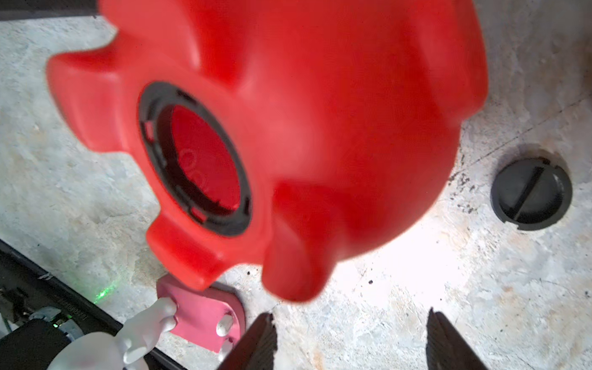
**please estimate depth for the round black cap at x=531, y=195**
12.4 centimeters.

**Camera-to-spot at pixel x=77, y=167 range?**
25.6 centimeters.

**Estimate the real-world distance between the spot at pixel x=504, y=2 and the round black cap at x=531, y=195.**
8.7 centimeters.

**What's the z-distance of the spot at pixel x=52, y=292 from the camera?**
32.4 centimeters.

**between the spot at pixel x=504, y=2 and the spot at pixel x=108, y=187 which is further from camera**
The spot at pixel x=108, y=187.

**Which is farther from the spot the photo was taken from, the spot at pixel x=161, y=328 or the spot at pixel x=378, y=326?**
The spot at pixel x=161, y=328.

